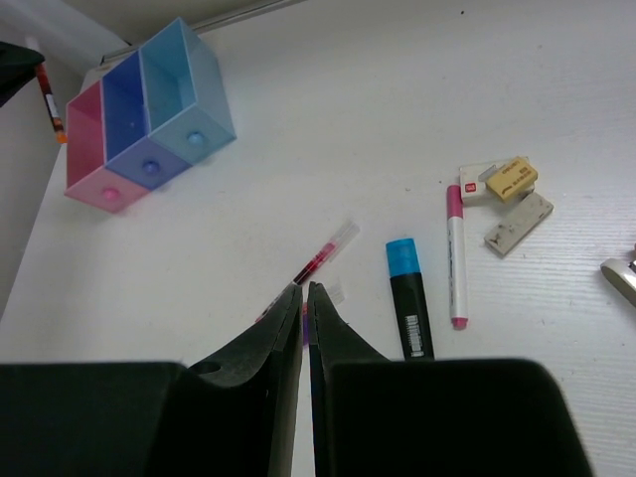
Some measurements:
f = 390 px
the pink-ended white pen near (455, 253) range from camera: 32.8 cm
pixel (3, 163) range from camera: 67.7 cm
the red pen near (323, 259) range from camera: 38.8 cm
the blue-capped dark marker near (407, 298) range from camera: 32.8 cm
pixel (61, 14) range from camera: 69.9 cm
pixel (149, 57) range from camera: 53.4 cm
